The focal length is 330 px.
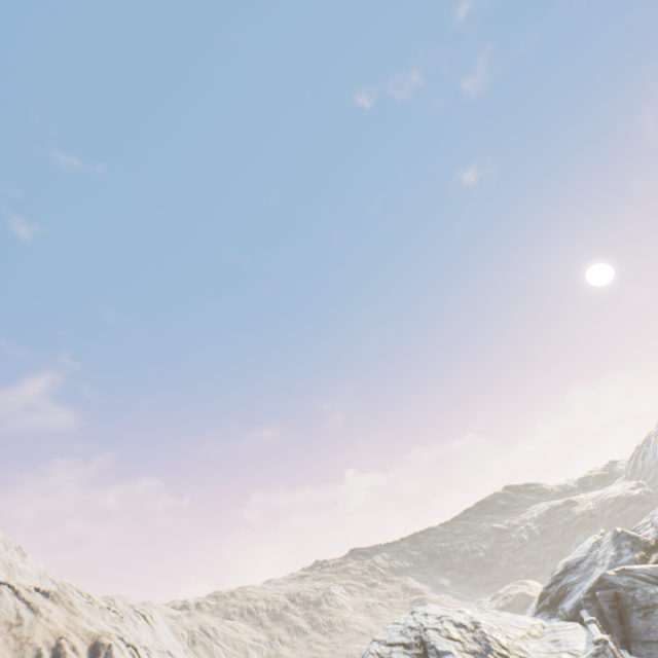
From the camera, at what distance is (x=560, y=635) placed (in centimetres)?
2297

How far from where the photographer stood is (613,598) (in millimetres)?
23672

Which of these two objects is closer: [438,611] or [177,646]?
[438,611]

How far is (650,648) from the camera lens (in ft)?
69.6

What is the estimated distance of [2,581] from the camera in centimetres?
4091

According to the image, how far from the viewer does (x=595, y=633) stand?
62.4 ft

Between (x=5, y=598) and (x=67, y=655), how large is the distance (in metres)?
12.9

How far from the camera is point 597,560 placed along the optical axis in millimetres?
29359

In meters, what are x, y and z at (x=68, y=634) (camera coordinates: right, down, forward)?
(-27.11, 31.81, 34.22)

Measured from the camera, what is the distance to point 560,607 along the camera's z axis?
1155 inches

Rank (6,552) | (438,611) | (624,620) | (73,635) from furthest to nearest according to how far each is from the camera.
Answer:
1. (6,552)
2. (73,635)
3. (438,611)
4. (624,620)

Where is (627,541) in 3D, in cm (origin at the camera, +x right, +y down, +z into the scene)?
(2685, 1909, 2958)

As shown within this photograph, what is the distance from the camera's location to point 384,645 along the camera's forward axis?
79.3ft

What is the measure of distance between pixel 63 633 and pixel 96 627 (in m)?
4.04

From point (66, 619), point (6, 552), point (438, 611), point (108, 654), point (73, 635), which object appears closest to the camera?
point (438, 611)

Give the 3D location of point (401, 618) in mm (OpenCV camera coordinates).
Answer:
(6169, 24631, 28000)

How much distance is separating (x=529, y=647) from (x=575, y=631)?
12.1 ft

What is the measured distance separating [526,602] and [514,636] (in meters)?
64.0

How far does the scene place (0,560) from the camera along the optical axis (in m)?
48.6

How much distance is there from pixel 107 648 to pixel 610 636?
4367 centimetres

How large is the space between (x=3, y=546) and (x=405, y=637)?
216 ft
